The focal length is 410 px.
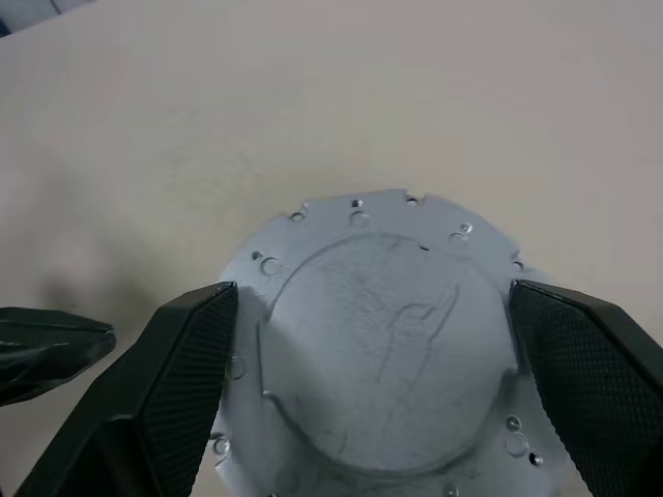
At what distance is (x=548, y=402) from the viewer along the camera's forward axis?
82 millimetres

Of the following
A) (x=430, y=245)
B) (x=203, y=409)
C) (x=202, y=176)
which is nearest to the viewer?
(x=203, y=409)

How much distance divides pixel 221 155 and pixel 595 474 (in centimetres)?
23.5

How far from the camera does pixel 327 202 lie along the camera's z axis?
11.1 centimetres

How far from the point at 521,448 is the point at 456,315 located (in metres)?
0.029

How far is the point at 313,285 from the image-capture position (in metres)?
0.099

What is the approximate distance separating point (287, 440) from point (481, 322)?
49mm

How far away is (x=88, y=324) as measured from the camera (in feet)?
0.458

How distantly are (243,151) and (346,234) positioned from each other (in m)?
0.168

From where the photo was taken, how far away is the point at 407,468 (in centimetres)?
8.0

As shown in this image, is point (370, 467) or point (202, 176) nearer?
point (370, 467)

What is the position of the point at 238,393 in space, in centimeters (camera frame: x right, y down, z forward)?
(-2.0, 3.2, 8.9)

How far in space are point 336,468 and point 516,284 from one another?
5.6 centimetres

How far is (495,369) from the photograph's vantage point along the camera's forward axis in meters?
0.088

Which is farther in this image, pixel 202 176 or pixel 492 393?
pixel 202 176

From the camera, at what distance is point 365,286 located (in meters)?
0.097

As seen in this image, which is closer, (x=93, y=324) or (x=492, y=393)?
(x=492, y=393)

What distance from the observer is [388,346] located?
90 mm

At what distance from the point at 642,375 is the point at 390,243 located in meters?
0.056

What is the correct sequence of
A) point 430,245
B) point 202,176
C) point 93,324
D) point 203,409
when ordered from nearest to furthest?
1. point 203,409
2. point 430,245
3. point 93,324
4. point 202,176

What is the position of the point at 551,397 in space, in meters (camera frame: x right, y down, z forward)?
(0.044, 0.029, 0.081)

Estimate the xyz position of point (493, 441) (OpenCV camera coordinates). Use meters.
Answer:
(0.033, 0.039, 0.082)

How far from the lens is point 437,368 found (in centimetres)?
8.8
